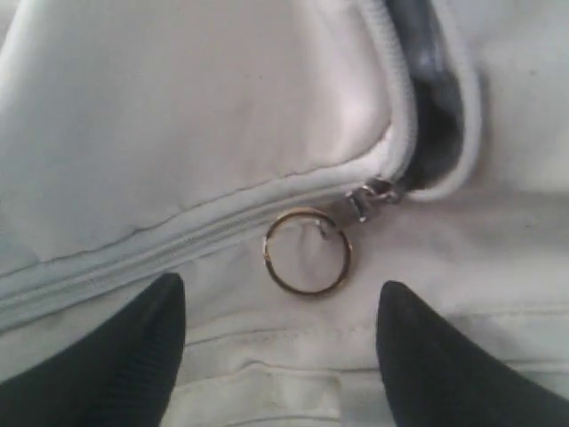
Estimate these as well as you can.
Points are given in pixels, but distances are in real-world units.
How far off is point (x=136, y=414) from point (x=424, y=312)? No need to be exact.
Taking depth into account, point (x=424, y=312) and point (x=136, y=414) are 6 cm apart.
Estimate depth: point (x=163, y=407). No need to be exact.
The z-distance from the camera to point (x=163, y=407) is 10 cm.
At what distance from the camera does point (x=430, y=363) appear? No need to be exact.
The z-distance from the camera to point (x=430, y=363) is 8 cm.
